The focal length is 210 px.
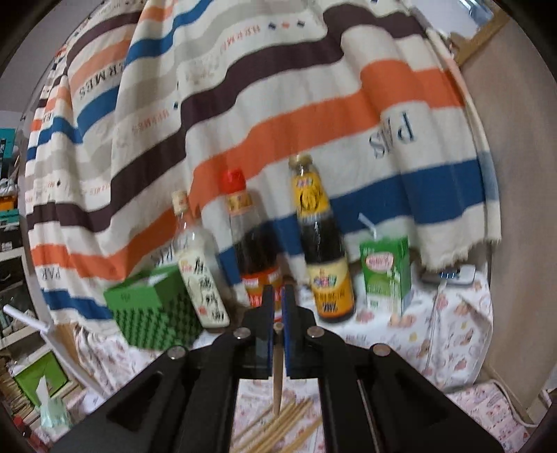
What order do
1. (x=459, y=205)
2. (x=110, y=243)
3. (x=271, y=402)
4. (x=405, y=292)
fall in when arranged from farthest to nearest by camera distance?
(x=110, y=243) > (x=271, y=402) > (x=405, y=292) > (x=459, y=205)

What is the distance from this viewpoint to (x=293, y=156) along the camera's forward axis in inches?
10.66

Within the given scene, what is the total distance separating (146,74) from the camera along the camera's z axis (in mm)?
286

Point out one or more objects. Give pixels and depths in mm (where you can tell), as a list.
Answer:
- single chopstick (277, 376)
- green carton (384, 275): 264 mm
- chopsticks (278, 428)
- striped cloth (278, 104): 265 mm
- checkered box (156, 307): 284 mm

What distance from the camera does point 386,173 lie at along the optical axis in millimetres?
276

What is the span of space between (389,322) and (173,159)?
472 mm

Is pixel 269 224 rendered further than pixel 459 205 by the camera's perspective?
Yes

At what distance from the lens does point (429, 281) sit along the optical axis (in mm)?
278

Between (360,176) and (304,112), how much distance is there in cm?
12.4

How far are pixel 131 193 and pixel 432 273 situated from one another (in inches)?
22.07

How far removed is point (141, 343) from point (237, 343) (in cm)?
39.2

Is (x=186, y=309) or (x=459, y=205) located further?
(x=186, y=309)

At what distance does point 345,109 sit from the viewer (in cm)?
26.6

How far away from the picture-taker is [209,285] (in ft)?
1.05

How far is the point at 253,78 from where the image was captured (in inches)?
10.08

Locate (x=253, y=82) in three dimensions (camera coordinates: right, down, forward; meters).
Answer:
(-0.035, -0.229, 0.258)

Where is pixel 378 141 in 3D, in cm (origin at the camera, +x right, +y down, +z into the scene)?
(15.1, -13.8, 26.8)

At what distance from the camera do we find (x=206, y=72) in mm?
292
